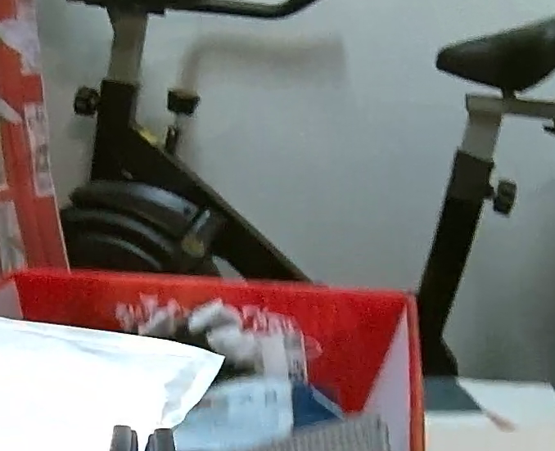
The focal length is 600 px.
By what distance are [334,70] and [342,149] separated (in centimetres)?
15.5

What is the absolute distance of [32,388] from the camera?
15.8 cm

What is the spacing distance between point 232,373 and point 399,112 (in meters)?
0.875

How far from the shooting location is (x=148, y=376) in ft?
0.536

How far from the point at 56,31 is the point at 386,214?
2.584ft

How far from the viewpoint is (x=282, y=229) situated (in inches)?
49.90

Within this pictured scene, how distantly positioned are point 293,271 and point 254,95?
410mm

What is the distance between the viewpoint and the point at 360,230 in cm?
123.1

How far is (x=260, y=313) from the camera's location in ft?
1.368

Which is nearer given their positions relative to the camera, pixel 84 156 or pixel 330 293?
pixel 330 293

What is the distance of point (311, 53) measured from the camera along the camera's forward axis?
1178 mm

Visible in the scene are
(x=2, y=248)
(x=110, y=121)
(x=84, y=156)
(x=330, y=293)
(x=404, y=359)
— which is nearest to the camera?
(x=404, y=359)

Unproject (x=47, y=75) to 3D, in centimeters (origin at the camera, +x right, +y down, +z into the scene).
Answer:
(-47.8, -33.3, 122.5)

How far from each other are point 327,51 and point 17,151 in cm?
62.8

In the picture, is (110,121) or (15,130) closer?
(15,130)

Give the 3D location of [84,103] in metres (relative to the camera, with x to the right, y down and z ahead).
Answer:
(-0.322, -0.215, 1.001)

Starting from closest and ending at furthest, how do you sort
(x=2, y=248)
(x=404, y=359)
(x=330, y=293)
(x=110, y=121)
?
(x=404, y=359)
(x=330, y=293)
(x=2, y=248)
(x=110, y=121)

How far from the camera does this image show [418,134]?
1.166 m

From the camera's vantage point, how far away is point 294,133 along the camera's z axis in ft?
4.004

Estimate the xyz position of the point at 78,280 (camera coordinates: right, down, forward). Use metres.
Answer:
(-0.147, 0.040, 0.436)

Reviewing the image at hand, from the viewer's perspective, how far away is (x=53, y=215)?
933 mm

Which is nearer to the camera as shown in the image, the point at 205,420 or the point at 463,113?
the point at 205,420

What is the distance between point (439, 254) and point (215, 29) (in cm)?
63.9
